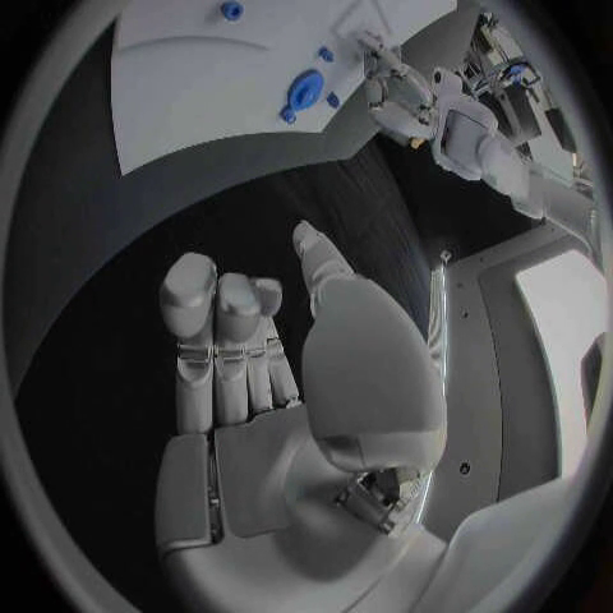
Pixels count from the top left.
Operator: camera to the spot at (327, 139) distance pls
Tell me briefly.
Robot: Maybe 390 mm.
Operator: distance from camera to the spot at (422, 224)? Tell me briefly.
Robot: 2231 mm, roughly.
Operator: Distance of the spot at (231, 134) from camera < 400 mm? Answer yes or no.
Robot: Yes
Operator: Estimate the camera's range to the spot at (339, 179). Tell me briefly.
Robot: About 1143 mm from the camera.
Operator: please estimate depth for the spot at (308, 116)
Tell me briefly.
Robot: 251 mm or so.
